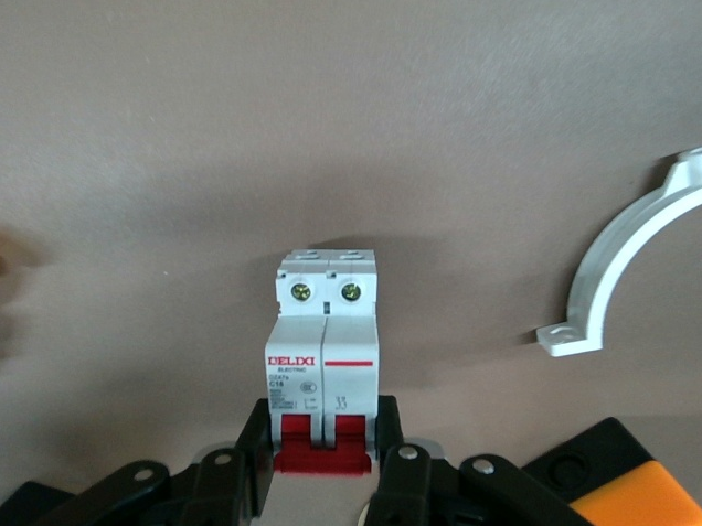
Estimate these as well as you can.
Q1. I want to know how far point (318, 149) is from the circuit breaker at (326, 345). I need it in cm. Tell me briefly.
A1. Looks like 9.0 centimetres.

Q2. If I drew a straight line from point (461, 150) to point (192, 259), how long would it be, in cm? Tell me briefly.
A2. About 13.2 centimetres.

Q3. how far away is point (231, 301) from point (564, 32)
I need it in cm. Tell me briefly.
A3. Just about 18.5 centimetres.

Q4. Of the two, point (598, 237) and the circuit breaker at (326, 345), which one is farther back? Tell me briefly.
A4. The more distant is point (598, 237).

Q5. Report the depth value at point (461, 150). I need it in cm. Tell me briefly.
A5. I'd say 18.2 centimetres.

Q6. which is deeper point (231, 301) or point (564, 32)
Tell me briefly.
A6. point (231, 301)

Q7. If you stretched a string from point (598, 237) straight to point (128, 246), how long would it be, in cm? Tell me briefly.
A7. Around 21.5 centimetres, point to point.

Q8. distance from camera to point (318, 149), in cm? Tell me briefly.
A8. I'd estimate 18.5 centimetres.

